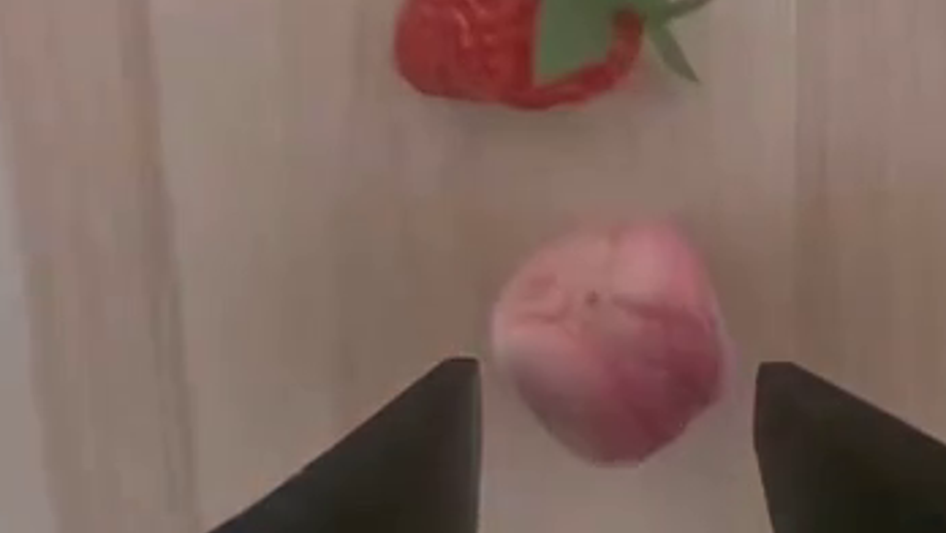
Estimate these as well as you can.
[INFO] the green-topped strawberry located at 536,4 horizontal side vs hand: left
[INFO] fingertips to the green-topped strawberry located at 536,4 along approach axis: 0.6 centimeters
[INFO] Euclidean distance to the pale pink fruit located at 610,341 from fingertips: 1.0 centimeters
